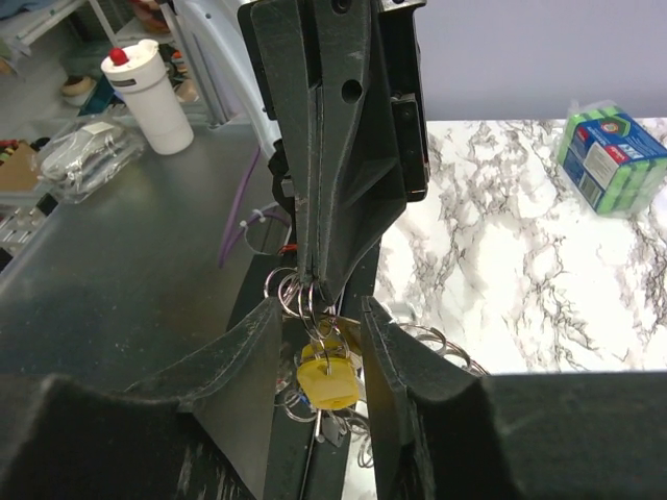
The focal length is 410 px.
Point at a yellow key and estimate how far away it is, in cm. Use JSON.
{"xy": [327, 380], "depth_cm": 15.7}
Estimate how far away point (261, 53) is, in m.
0.164
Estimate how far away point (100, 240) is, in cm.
60.5
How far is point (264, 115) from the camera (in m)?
0.429
